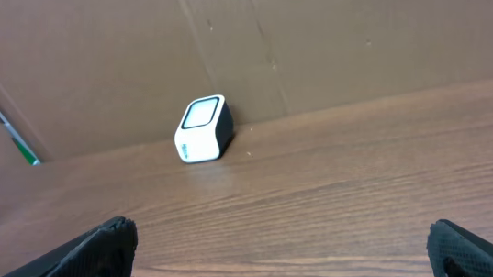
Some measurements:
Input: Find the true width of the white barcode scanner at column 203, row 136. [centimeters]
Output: I'd put it at 11.7 cm.
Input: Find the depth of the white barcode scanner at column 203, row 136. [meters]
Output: I'd estimate 0.555 m.
